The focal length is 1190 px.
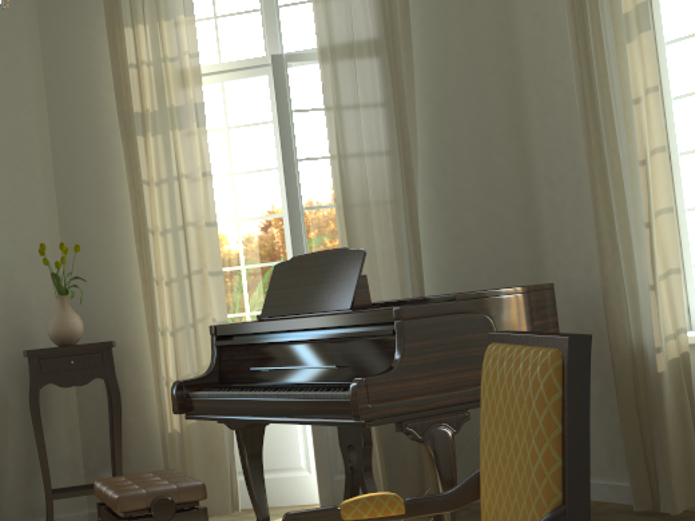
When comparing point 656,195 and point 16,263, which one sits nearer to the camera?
point 656,195

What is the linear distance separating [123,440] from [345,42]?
2701 millimetres

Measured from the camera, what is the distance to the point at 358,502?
2.91 metres

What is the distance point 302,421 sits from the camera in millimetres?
4800

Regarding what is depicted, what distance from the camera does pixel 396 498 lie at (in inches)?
115

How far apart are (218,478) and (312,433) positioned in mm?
610

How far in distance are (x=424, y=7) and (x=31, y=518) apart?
3766mm

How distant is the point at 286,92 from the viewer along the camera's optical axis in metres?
6.96

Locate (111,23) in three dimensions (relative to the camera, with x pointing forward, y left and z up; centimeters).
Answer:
(694, 140, 141)

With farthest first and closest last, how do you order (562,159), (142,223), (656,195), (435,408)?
1. (142,223)
2. (562,159)
3. (656,195)
4. (435,408)

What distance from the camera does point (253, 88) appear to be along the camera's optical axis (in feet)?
24.0

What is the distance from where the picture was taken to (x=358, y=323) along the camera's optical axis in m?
4.80

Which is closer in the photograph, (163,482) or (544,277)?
(163,482)

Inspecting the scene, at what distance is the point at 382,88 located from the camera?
6.68m

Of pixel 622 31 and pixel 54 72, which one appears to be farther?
pixel 54 72

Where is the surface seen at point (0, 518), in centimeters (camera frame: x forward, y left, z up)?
(677, 202, -151)

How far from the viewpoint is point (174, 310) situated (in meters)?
6.83

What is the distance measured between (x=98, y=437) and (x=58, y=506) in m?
0.47

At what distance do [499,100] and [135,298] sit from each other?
7.95 feet

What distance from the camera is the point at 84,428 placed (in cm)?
711

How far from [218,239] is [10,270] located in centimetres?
129

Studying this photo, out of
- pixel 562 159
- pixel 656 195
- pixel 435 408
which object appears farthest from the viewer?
pixel 562 159

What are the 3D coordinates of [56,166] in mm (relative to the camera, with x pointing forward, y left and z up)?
(7168, 1786, 580)
